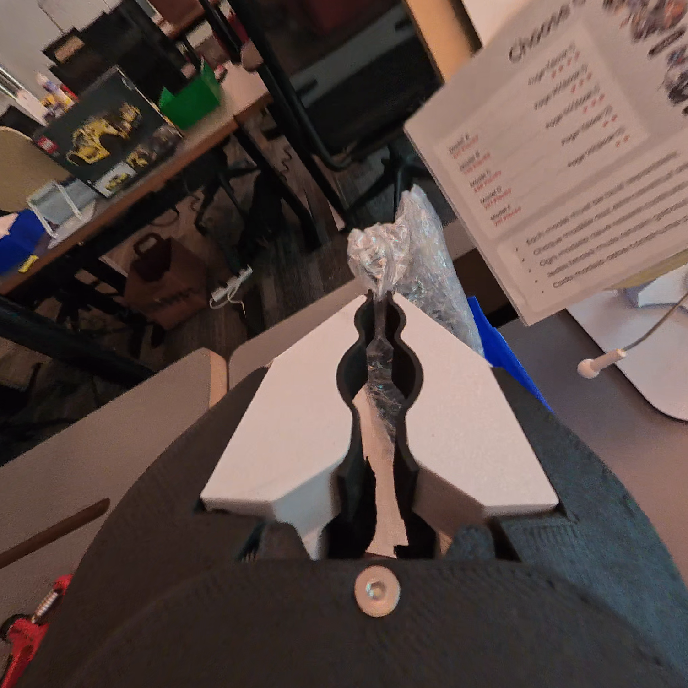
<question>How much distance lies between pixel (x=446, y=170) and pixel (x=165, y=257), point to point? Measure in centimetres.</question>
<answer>Approximately 220.7 cm.</answer>
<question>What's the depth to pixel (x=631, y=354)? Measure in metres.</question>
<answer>Approximately 0.289 m.</answer>
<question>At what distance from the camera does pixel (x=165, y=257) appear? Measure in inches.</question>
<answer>Approximately 83.1 in.</answer>
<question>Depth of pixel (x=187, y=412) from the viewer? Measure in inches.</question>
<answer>Approximately 19.5 in.</answer>
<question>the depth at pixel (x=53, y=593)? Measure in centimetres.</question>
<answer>Approximately 42.9 cm.</answer>
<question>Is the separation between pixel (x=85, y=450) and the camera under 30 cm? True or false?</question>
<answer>False.</answer>
